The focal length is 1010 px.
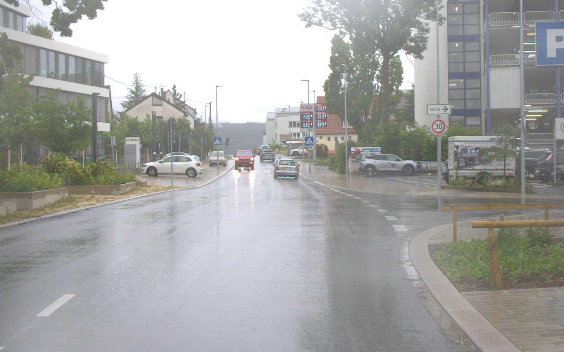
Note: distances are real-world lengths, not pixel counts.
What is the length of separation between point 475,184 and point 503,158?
1.80 m

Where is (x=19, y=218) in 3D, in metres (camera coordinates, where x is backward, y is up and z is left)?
(-24.02, -1.11, 6.22)

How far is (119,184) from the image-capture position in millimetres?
39145

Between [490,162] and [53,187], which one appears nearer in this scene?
[53,187]

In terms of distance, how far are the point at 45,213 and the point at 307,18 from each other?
2087 inches

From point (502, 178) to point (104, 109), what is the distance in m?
38.2

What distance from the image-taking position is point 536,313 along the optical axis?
9.69 metres

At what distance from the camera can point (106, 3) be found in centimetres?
2450

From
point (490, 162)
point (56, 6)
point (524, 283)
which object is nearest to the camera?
point (524, 283)

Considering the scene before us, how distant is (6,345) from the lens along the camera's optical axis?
803cm

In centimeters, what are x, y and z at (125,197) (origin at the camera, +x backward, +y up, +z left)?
(-3658, -92, 562)

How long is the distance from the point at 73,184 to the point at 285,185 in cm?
3475

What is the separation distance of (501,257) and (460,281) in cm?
138

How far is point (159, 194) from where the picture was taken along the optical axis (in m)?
39.5

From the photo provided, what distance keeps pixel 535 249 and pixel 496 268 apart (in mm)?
2079

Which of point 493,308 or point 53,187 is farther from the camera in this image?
point 53,187

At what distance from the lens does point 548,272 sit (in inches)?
476

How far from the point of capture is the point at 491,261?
520 inches

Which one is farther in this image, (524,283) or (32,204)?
(32,204)

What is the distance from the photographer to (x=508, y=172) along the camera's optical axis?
4256 cm

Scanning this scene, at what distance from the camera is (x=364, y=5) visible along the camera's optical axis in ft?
238

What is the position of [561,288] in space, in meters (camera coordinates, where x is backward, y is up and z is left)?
(-11.24, -1.29, -3.15)

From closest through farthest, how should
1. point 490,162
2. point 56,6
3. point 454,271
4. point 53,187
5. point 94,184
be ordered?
point 454,271
point 56,6
point 53,187
point 94,184
point 490,162
